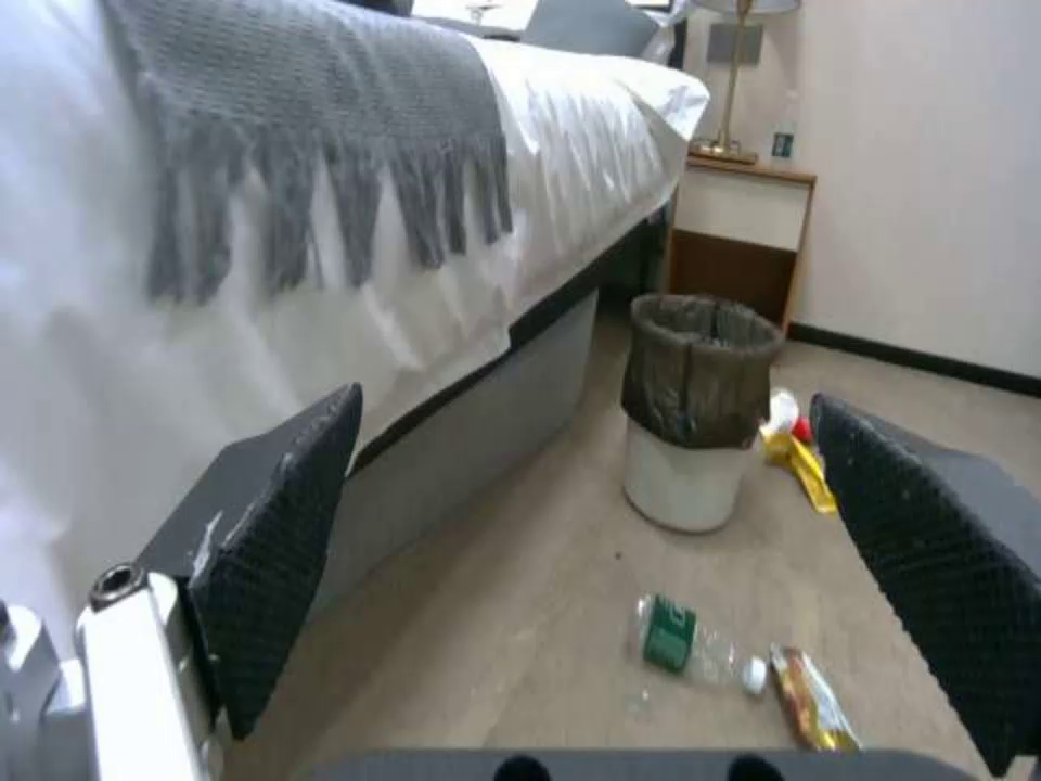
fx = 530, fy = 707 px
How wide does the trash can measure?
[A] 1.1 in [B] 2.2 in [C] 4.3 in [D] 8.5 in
[D] 8.5 in

